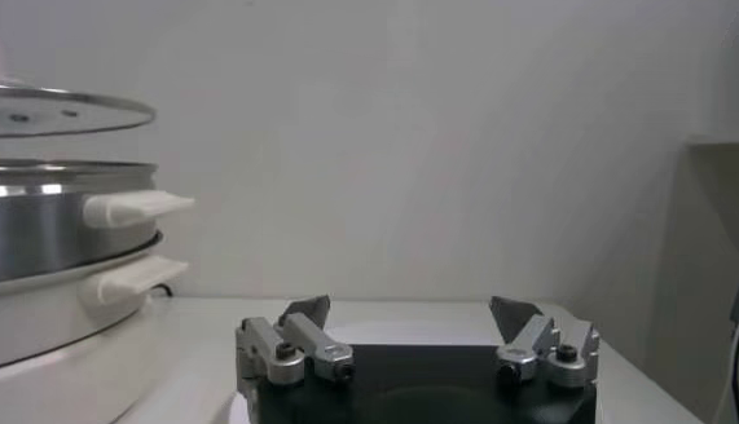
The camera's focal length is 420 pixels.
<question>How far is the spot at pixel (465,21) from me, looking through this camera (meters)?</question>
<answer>0.631 m.</answer>
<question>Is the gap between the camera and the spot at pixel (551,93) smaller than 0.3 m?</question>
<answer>no</answer>
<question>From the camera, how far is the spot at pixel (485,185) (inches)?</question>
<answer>The depth is 26.2 in.</answer>
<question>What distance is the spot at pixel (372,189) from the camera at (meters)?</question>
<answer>About 0.671 m.</answer>
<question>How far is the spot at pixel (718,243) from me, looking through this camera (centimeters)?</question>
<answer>It's about 66.9 cm away.</answer>
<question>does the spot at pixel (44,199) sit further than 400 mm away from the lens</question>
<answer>no</answer>
